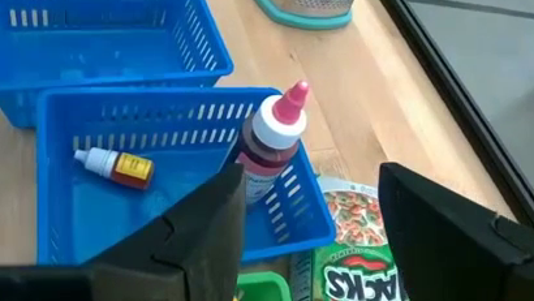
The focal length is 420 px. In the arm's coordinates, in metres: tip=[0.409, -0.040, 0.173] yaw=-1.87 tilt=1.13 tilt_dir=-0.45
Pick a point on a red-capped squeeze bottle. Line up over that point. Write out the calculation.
Red-capped squeeze bottle: pixel (263, 150)
Going straight down, the gripper lands: below the picture
Error right in the picture ≈ 0.012 m
Error up in the picture ≈ 0.075 m
Picture right, in the arm's axes = (cos(yaw), sin(yaw)) = (cos(-1.87), sin(-1.87)) = (-0.295, -0.956)
Picture up, in the arm's axes = (-sin(yaw), cos(yaw)) = (0.956, -0.295)
Move = error right × picture right + error up × picture up = 0.012 × (-0.295, -0.956) + 0.075 × (0.956, -0.295) = (0.068, -0.034) m
Goal = tip + move = (0.409, -0.040) + (0.068, -0.034) = (0.477, -0.074) m
Distance to move = √(0.068² + (-0.034)²) = 0.076 m
Lined up before moving (within 0.02 m)? 0.076 ≥ 0.02, so no
